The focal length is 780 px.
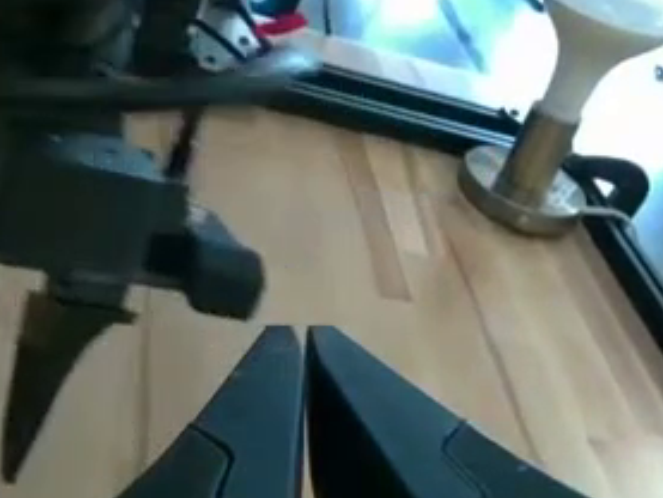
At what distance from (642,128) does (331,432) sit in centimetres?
359.6

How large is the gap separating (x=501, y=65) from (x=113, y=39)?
332.4cm

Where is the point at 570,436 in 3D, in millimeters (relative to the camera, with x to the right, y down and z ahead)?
(130, 103, 446)

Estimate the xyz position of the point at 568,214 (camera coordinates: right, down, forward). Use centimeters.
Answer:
(17.7, -2.7, 61.2)

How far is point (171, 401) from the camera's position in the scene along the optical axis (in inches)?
14.22

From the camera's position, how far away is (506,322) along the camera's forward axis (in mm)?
509

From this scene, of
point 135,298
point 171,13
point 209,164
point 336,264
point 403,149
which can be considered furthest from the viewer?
point 403,149

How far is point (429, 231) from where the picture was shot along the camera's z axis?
561 mm

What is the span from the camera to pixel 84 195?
0.213 m

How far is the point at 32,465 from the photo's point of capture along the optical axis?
309 mm

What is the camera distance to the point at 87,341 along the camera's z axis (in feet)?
0.903

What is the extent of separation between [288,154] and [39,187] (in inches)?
14.67

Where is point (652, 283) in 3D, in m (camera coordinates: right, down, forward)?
(0.225, 0.024, 0.580)

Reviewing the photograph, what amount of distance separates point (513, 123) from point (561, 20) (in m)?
0.161

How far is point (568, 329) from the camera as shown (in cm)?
52.7

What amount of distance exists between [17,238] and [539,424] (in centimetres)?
32.3

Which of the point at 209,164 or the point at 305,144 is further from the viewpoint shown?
the point at 305,144

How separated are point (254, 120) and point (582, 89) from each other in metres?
0.237

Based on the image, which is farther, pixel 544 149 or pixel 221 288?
pixel 544 149

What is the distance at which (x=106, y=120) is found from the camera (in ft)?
0.782

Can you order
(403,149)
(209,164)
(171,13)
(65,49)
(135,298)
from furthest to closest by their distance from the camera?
(403,149) > (171,13) > (209,164) > (135,298) > (65,49)

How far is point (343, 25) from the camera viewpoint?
316.2 cm

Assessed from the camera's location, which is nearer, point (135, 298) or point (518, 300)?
point (135, 298)
